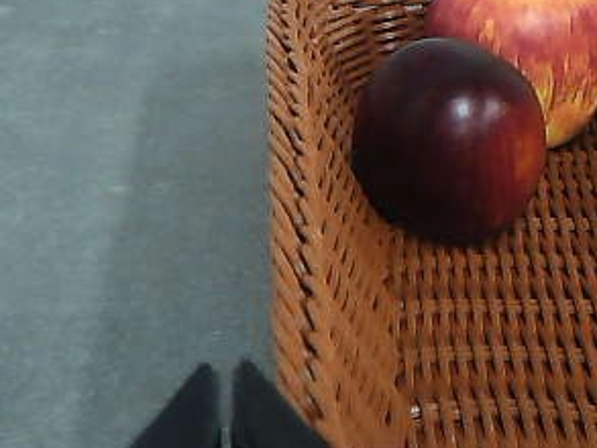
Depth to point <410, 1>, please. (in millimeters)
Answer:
401
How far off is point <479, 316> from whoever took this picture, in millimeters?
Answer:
296
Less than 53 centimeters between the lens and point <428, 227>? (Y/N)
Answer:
Y.
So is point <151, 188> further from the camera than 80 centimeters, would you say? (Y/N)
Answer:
N.
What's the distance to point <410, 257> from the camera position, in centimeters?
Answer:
31.7
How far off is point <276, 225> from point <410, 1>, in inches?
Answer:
7.3
